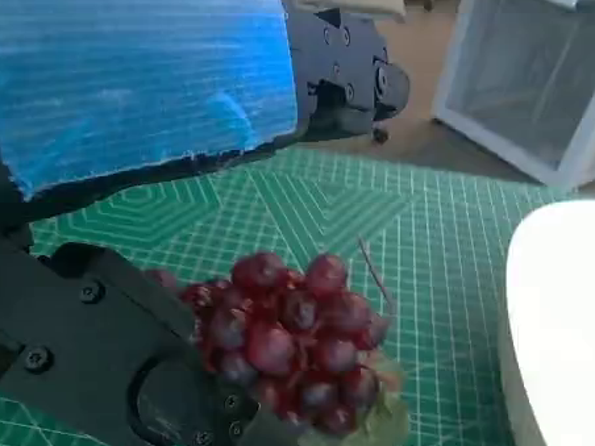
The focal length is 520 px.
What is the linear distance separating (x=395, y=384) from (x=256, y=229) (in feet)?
0.46

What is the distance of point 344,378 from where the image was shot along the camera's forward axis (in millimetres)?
197

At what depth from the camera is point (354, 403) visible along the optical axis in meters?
0.20

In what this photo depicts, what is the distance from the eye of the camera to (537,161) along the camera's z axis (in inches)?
75.71

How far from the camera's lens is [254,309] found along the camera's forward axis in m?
0.20

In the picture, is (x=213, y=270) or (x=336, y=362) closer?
(x=336, y=362)

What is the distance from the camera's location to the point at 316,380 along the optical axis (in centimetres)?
19.3

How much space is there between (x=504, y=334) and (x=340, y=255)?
12.0 cm

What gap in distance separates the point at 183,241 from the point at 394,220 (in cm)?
14.0

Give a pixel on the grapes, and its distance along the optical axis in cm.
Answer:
(296, 344), 19.4 cm

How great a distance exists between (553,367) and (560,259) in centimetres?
5.6

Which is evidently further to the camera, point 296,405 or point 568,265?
point 568,265

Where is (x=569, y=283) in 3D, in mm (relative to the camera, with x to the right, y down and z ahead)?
(146, 33, 272)

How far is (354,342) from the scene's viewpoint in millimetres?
203

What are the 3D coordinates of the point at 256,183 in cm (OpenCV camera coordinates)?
(-2.9, -2.7, 36.8)

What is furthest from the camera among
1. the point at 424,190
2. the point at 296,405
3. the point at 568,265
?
the point at 424,190

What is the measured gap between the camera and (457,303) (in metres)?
0.29

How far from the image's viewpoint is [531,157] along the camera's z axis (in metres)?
1.94
